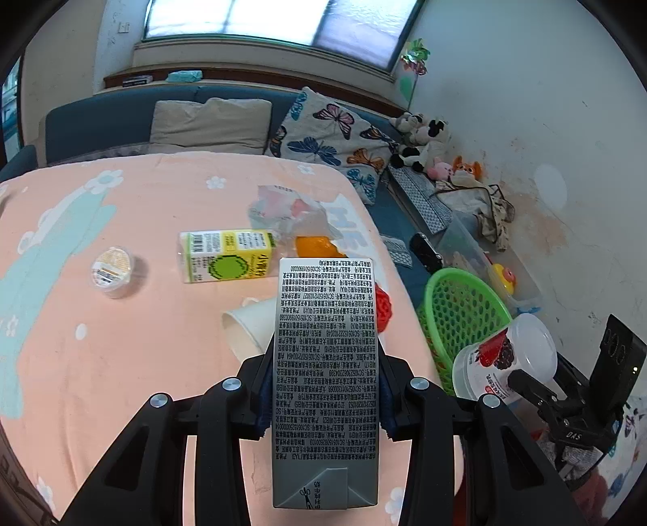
How much distance separates the camera from the spot at pixel (125, 391)?
a: 343 millimeters b: 172 millimeters c: 87 millimeters
Answer: b
distance from camera to the spot at pixel (506, 187)?
a: 845 millimeters b: 386 millimeters
Answer: a
Please give distance of the spot at pixel (337, 404) from the spot at pixel (125, 391).
a: 72 millimeters b: 130 millimeters c: 236 millimeters d: 427 millimeters
Answer: c
